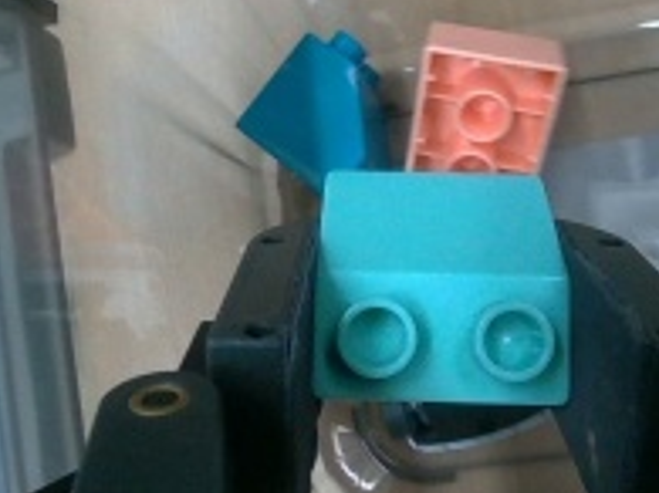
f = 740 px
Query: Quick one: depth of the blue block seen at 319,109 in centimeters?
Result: approximately 16.9 cm
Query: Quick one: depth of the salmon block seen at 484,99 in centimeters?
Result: approximately 16.9 cm
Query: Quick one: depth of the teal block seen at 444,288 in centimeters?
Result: approximately 9.5 cm
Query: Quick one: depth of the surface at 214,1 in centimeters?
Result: approximately 21.4 cm
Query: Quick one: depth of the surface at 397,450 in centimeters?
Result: approximately 20.0 cm
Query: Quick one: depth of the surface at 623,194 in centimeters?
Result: approximately 19.5 cm
